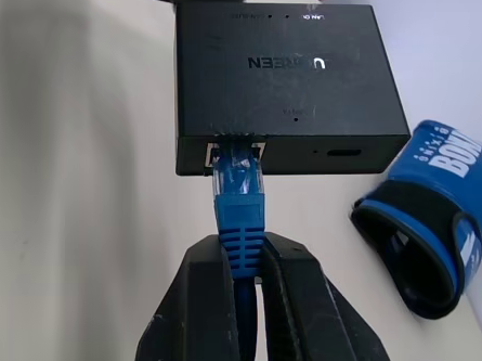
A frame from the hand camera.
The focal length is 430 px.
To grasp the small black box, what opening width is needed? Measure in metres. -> 0.057 m
